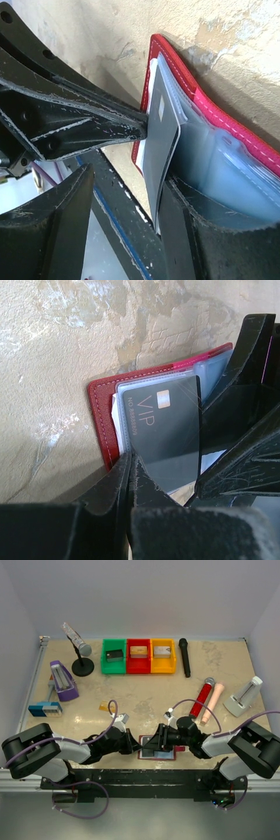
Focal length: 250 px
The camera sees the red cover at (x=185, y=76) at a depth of 12 centimeters.
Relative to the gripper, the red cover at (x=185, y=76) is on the right.
